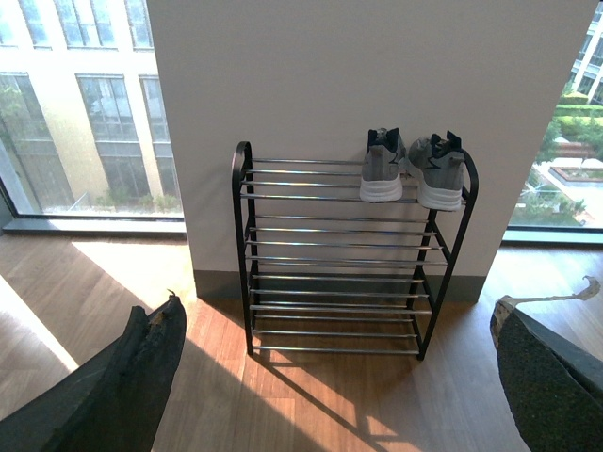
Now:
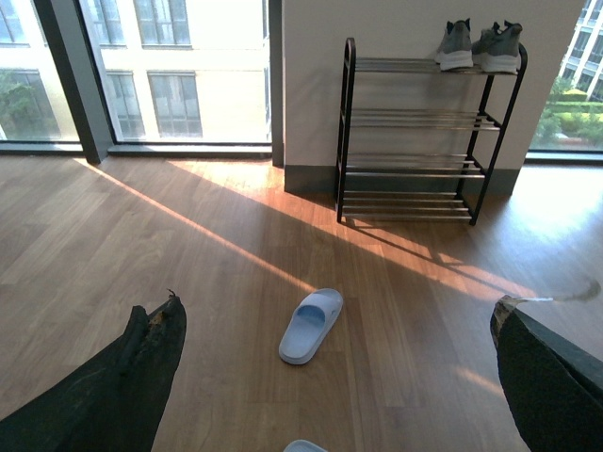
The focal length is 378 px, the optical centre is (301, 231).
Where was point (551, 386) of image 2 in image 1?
on the gripper
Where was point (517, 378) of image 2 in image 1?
on the gripper
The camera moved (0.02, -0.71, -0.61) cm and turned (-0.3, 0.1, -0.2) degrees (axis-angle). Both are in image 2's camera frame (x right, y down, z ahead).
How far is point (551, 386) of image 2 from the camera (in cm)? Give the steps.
Match in image 1: it moves with the camera, so can't triangulate
Depth ≈ 7.8 cm
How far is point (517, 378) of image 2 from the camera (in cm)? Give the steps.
Match in image 1: it moves with the camera, so can't triangulate
Depth ≈ 8.7 cm
